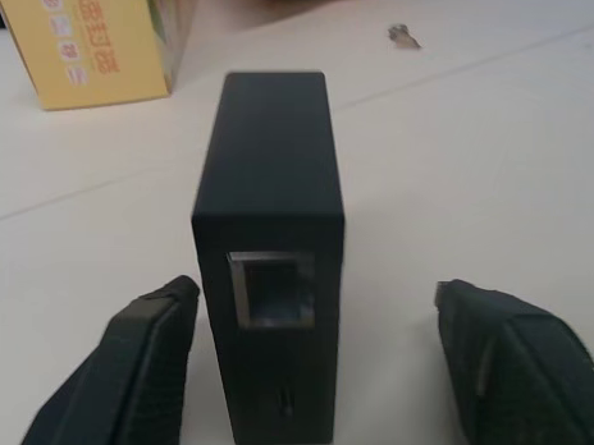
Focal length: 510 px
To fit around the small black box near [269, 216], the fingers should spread 18 millimetres.
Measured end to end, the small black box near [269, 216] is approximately 71 millimetres.
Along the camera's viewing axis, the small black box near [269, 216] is 63 millimetres out.
